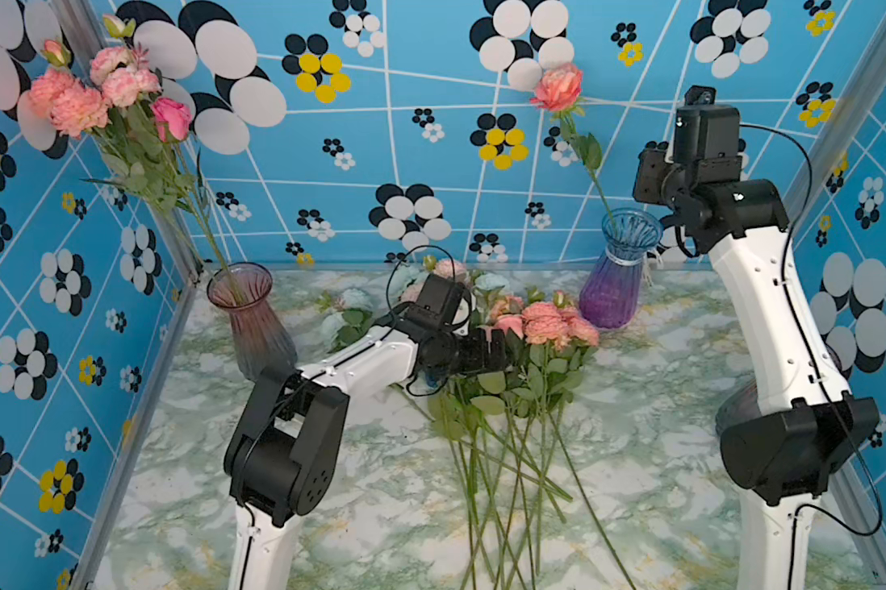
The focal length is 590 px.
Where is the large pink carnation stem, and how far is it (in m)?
(67, 105), 0.745 m
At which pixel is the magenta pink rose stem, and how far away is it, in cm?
(171, 117), 79.8 cm
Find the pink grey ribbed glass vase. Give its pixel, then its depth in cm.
(266, 355), 99.2 cm
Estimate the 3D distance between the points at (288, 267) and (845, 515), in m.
1.083
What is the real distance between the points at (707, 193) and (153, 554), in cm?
87.7
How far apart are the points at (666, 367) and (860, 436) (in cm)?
53.9
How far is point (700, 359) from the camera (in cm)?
108.6
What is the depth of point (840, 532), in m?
0.892
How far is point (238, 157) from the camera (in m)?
1.065
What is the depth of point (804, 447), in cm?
53.4
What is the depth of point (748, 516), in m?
0.620
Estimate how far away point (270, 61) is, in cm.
94.4
